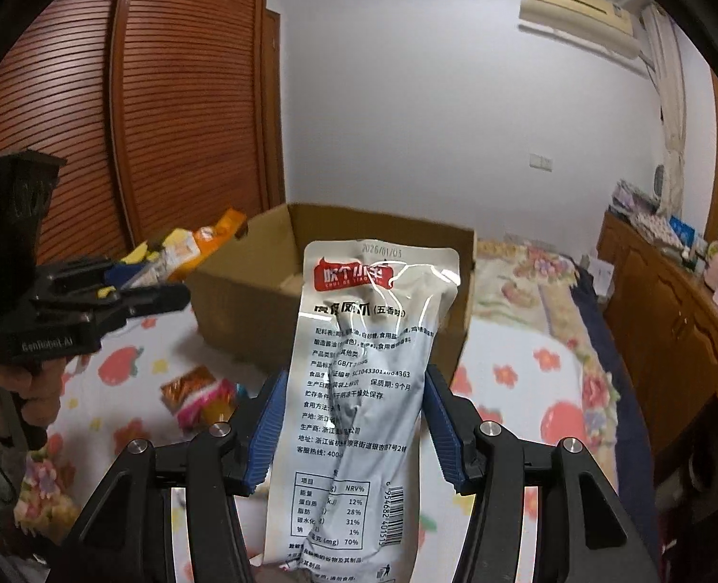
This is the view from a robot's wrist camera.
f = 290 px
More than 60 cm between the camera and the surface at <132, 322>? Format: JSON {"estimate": false}
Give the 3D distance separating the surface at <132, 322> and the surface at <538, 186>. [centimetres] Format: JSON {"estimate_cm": 219.5}
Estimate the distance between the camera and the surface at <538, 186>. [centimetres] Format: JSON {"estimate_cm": 164.7}
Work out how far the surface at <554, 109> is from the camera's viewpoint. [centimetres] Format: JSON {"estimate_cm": 131.9}
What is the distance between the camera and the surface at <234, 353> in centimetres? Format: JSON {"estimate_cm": 33.0}
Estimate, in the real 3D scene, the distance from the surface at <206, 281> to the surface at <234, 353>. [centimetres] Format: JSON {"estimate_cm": 10.5}
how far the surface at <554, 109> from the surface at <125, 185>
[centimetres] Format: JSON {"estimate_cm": 226.2}
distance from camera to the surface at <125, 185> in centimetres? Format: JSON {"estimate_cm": 60.6}
